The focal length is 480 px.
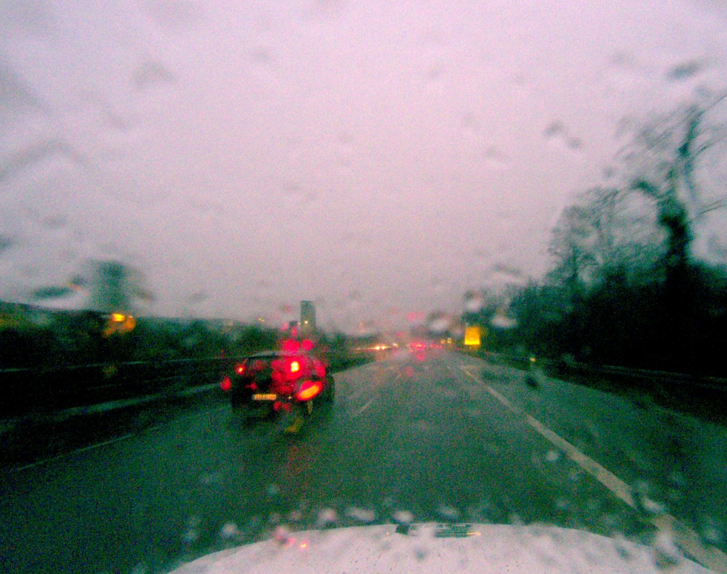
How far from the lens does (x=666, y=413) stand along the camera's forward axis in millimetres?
9360

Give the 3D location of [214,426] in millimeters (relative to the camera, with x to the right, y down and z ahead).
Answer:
(-2631, 2521, 8825)

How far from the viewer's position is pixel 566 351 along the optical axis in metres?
37.6

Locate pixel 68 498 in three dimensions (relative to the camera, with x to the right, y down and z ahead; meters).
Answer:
(-2.85, 2.07, 4.93)

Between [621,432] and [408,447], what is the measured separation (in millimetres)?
3696

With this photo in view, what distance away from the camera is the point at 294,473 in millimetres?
5768

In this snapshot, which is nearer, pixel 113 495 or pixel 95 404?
pixel 113 495

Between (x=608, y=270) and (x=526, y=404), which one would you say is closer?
(x=526, y=404)

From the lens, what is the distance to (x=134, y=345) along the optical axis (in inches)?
435

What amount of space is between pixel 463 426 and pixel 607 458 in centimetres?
312

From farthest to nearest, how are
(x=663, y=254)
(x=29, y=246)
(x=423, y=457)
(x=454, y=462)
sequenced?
(x=663, y=254)
(x=29, y=246)
(x=423, y=457)
(x=454, y=462)

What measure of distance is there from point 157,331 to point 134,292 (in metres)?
0.92

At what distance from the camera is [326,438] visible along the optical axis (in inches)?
304

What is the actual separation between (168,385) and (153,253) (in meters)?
2.88

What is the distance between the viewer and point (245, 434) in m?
8.58

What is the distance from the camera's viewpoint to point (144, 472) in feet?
19.1

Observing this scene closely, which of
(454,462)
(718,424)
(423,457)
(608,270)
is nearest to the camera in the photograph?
(454,462)

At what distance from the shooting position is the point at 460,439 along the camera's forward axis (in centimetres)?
728

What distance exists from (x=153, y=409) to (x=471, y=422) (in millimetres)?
6961

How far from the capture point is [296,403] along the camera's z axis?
9067 mm

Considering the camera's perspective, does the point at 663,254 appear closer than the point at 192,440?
No

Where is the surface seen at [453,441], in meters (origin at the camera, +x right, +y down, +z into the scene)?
(1.43, 2.41, 7.21)

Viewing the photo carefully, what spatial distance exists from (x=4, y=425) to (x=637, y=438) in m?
10.7
